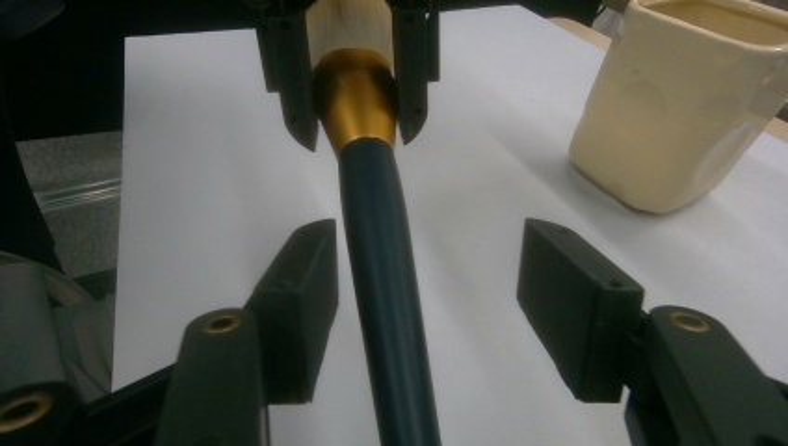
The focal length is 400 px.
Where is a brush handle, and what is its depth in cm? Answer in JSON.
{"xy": [372, 199], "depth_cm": 9.8}
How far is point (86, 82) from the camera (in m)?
1.16
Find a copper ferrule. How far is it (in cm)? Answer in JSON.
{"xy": [354, 78], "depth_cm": 12.1}
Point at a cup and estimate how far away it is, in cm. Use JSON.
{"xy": [688, 97], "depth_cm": 20.4}
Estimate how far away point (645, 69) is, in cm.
21.8
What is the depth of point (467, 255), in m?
0.23
